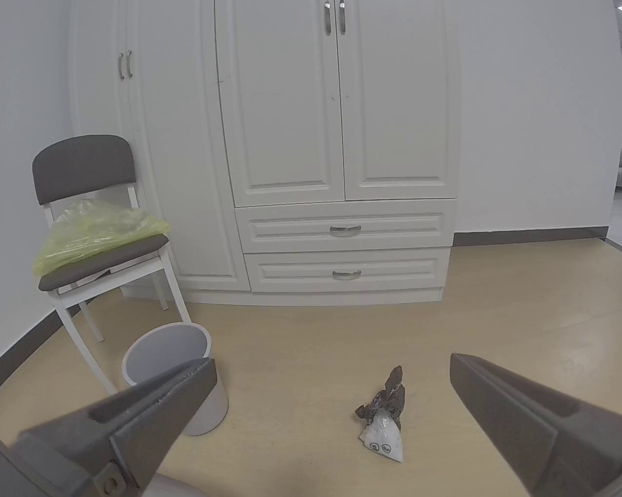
which is nearer, pixel <492, 303> or pixel <384, 409>
pixel <384, 409>
distance from pixel <169, 188> to pixel <336, 299>, in mm?
797
For the log: distance between pixel <111, 109> and pixel <267, 368>, in mm?
1151
Tell me the distance from the camera to pixel <549, 139>. Give it in mm.
1053
